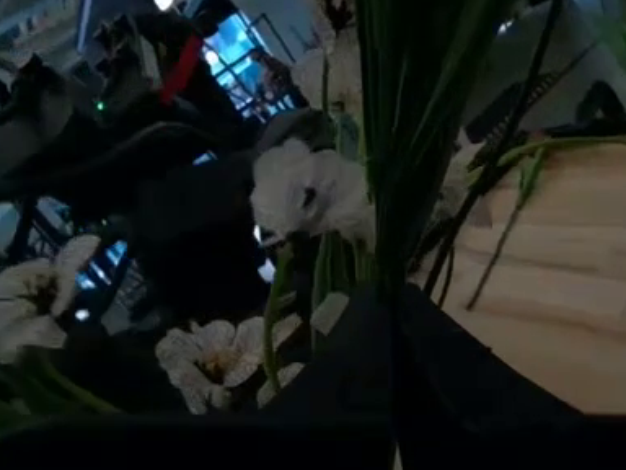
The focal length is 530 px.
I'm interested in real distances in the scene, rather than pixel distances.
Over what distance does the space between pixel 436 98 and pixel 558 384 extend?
1.209ft

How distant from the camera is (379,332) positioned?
8.1 cm

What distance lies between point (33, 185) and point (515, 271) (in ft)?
1.479

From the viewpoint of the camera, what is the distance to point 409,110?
94mm

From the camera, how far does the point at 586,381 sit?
380mm

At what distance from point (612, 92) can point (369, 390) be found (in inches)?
31.26

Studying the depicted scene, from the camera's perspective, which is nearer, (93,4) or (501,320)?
(501,320)

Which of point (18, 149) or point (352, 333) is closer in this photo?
point (352, 333)

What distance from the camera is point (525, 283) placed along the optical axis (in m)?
0.518

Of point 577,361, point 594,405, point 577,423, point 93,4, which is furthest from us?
point 93,4

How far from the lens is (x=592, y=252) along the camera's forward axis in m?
0.491

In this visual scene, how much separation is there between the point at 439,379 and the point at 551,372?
38.8 cm

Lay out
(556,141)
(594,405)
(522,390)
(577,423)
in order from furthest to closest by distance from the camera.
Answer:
1. (556,141)
2. (594,405)
3. (522,390)
4. (577,423)

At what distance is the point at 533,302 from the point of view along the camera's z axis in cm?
48.7

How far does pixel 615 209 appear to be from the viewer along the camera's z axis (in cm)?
52.2

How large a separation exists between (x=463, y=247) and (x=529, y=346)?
0.225 m

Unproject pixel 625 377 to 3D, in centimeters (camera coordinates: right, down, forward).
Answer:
(21.9, 10.0, 36.1)

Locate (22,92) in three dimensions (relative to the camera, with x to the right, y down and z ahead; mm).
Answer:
(-146, -72, 270)

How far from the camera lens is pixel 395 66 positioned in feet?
0.302

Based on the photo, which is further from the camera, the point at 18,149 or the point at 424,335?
the point at 18,149

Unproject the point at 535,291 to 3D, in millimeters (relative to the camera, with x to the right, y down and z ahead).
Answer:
(214, 54, 498)

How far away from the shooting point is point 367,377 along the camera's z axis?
67 mm
